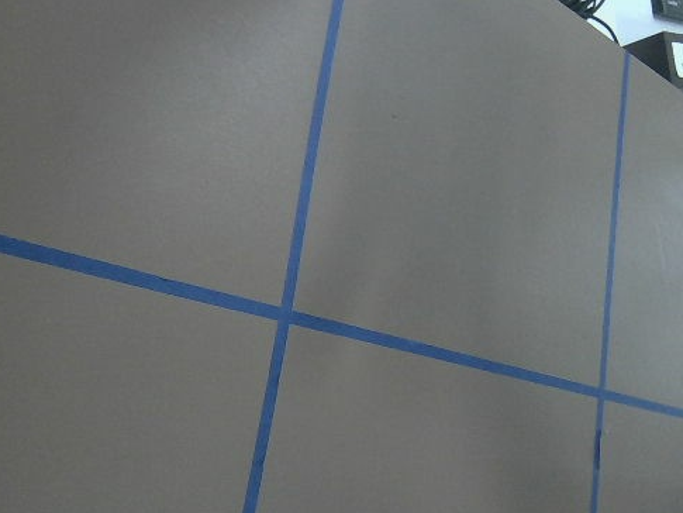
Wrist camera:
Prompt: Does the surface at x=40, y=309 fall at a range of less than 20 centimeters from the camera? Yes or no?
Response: no

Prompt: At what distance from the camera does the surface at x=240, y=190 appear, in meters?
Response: 0.457 meters

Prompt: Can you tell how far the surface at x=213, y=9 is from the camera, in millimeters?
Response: 456 millimeters

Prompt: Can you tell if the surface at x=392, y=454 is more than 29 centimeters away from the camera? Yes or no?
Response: yes

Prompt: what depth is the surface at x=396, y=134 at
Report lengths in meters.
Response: 0.550 meters

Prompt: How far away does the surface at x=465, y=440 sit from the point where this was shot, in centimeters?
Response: 56.6 centimeters

